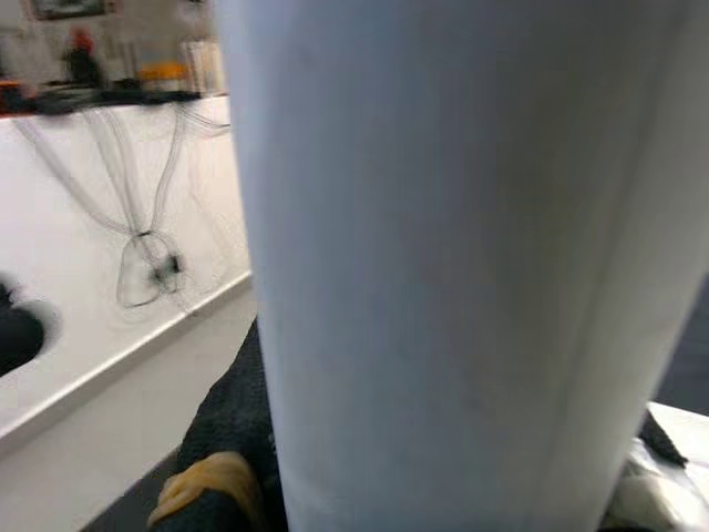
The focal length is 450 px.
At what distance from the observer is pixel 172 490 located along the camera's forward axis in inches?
2.41

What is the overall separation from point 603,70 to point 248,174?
0.038 metres

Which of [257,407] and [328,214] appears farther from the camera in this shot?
[257,407]

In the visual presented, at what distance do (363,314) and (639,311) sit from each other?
3.0cm

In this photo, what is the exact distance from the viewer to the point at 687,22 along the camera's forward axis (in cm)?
3.8

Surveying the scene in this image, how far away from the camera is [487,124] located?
3.9 centimetres

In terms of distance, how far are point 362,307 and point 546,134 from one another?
2.5 centimetres

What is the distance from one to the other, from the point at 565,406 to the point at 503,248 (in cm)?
2.2

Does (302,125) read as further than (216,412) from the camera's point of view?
No

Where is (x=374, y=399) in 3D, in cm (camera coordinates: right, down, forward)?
(0.3, 1.6, 5.3)

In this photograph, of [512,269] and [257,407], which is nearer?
[512,269]

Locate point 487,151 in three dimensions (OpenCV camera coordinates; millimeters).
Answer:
(12, -10, 40)

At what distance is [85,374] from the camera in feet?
3.951

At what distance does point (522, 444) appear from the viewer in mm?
53

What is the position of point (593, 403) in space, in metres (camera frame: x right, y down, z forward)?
(0.029, 0.017, 0.052)

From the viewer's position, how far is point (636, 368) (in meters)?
0.053

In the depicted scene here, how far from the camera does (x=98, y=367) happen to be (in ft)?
4.049

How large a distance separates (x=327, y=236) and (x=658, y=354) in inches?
1.72

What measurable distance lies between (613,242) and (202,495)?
0.059 metres

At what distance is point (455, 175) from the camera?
0.042m

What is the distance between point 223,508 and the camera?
0.060m
